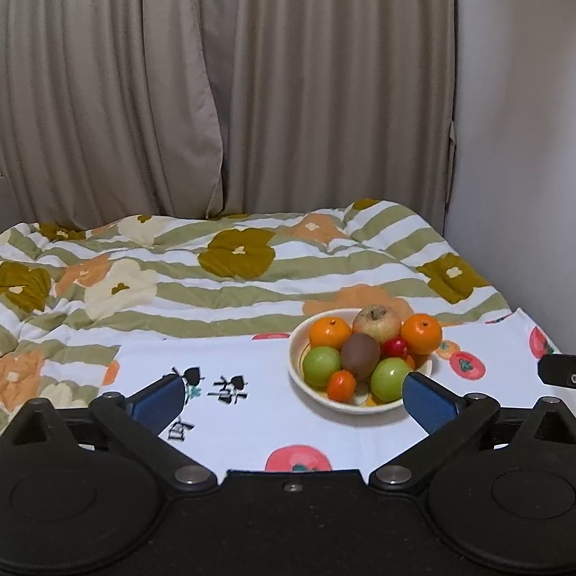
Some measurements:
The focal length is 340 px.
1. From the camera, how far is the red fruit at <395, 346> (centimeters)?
roughly 41.8 centimetres
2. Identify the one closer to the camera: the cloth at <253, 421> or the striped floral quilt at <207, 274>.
the cloth
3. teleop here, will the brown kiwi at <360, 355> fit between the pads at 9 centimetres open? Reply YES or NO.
YES
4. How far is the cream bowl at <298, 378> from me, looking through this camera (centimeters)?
roughly 40.8 centimetres
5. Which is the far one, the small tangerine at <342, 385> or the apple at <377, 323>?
the apple
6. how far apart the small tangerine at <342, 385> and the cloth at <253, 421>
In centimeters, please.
roughly 11.7 centimetres
